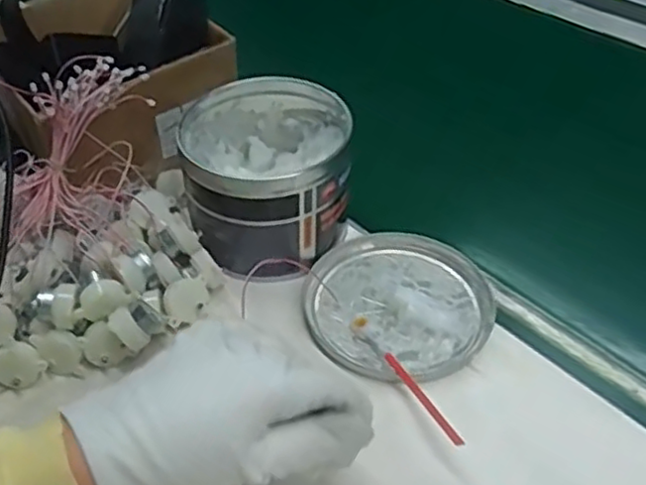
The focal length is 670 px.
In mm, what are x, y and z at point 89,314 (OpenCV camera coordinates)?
(-164, 51, 446)

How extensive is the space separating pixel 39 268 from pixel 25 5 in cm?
32.8

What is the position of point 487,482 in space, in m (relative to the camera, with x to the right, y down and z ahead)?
(0.094, 0.142, 0.413)

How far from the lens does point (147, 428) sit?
0.305 m

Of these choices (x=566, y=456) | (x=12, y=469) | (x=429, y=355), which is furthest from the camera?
(x=429, y=355)

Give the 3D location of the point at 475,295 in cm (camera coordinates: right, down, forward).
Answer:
(10.7, 3.9, 51.5)

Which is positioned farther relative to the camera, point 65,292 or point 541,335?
point 541,335

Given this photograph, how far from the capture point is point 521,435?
1.438 feet

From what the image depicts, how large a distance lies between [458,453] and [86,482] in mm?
232

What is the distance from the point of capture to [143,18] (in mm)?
600

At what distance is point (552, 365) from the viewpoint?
47.2 cm

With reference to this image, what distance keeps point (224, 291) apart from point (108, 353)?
106 mm

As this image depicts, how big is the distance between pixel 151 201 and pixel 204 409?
0.264 m

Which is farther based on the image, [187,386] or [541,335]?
[541,335]

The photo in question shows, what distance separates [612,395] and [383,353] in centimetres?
14.1

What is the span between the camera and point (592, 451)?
43.5 cm

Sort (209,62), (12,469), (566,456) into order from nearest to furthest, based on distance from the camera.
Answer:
(12,469) → (566,456) → (209,62)

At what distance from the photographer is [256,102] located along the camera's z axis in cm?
56.1

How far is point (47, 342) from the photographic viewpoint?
43.5cm

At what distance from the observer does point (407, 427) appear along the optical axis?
1.419ft

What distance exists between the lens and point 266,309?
1.622 ft

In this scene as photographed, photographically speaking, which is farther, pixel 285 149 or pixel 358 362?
pixel 285 149

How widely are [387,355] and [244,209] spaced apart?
0.146m
